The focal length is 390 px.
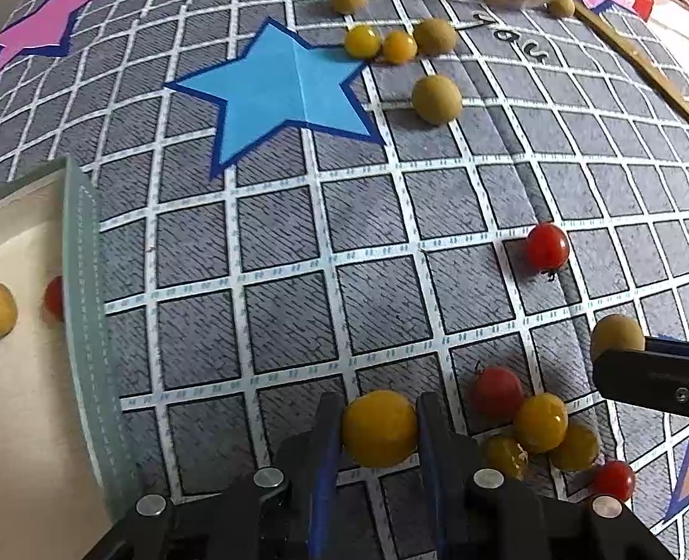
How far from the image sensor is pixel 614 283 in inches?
6.62

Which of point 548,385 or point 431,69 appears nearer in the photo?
point 548,385

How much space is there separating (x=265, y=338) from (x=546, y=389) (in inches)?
4.78

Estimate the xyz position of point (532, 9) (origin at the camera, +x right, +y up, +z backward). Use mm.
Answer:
(159, 246, -256)

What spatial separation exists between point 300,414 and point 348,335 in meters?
0.04

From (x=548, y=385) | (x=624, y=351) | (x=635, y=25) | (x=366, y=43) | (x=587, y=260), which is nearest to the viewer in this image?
(x=624, y=351)

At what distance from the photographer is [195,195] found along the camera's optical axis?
0.568 feet

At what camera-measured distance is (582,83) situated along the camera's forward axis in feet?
0.73

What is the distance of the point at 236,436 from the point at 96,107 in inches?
8.42

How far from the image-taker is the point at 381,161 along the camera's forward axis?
0.600ft

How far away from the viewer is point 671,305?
0.17 meters

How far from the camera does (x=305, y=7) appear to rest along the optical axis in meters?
0.23

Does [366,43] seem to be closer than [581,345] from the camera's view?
No

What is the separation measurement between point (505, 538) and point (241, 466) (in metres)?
0.11

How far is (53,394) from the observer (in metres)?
0.14

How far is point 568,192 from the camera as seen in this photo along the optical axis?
7.27 inches

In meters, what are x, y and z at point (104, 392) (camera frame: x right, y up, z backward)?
(-0.095, -0.042, -0.127)

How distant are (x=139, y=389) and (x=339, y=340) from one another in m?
0.09

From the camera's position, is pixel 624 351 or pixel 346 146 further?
pixel 346 146

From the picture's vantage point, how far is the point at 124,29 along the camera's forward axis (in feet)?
0.74

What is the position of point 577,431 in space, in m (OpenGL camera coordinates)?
(0.093, -0.061, -0.128)

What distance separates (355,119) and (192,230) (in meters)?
0.10

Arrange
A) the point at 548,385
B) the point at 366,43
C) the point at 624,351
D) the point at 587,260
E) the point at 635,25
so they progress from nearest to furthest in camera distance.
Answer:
the point at 624,351
the point at 548,385
the point at 587,260
the point at 366,43
the point at 635,25
